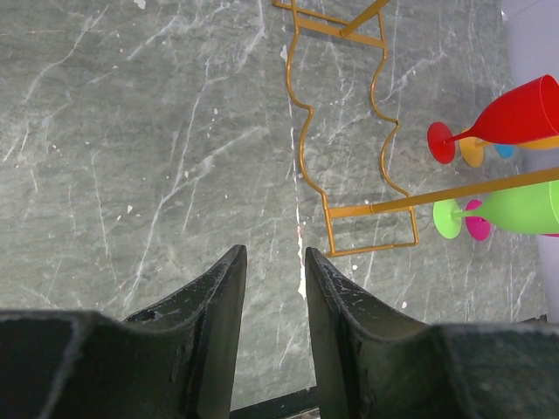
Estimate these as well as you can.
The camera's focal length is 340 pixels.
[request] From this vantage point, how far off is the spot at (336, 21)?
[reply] approx. 498 mm
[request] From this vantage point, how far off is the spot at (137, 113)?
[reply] approx. 342 mm
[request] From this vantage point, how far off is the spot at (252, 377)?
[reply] approx. 365 mm
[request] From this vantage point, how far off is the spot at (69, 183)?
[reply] approx. 305 mm
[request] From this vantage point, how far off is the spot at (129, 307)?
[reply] approx. 315 mm
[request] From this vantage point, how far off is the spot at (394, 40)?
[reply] approx. 564 mm
